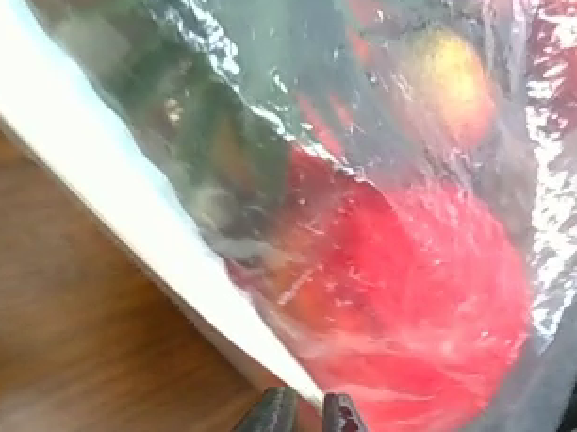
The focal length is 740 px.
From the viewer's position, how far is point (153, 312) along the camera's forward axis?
0.20 m

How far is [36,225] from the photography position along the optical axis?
0.18m

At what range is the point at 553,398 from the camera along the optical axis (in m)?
0.21

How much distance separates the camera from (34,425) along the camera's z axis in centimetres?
17.4

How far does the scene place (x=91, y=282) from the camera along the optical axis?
19.0cm

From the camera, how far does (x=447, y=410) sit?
18.4 centimetres

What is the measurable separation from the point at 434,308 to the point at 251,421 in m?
0.07

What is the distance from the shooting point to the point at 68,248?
0.19 meters

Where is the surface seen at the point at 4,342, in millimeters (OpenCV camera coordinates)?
(-65, 29, 171)

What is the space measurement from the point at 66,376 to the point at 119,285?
0.03m

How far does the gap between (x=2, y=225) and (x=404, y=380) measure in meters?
0.10

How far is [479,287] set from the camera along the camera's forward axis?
0.590 ft

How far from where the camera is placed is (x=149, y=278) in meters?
0.20

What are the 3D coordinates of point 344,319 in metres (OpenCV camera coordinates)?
(0.013, 0.024, 0.170)

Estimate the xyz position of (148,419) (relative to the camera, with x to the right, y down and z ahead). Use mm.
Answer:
(-38, 56, 199)
